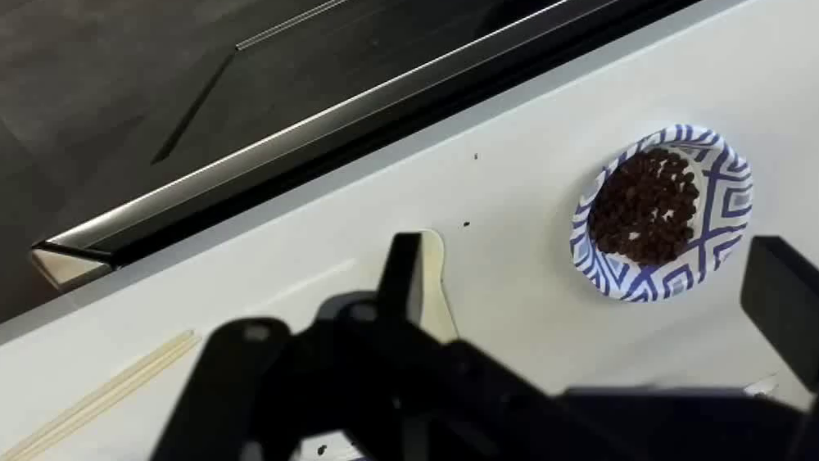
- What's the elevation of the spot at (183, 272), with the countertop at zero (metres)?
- 0.000 metres
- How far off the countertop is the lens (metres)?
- 0.399 metres
